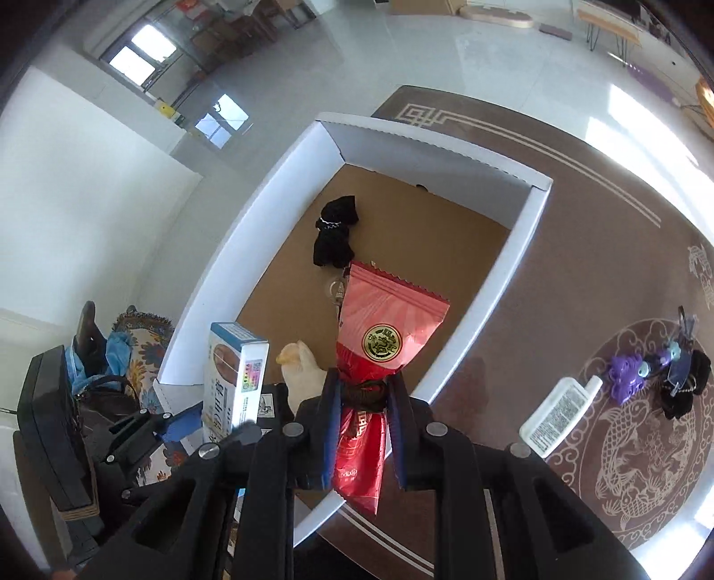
| farther from camera (the spot at pixel 309,396 vs the spot at pixel 375,355) | spot at pixel 309,396 |
| depth separation the spot at pixel 407,473 to the spot at pixel 346,219 (mm) | 283 |
| the spot at pixel 178,305-to-spot at pixel 276,91 depth gap (mm) | 266 |
| the spot at pixel 372,125 depth estimate (mm) | 277 |
| the spot at pixel 375,355 / the spot at pixel 372,125 distance (mm) | 293 |
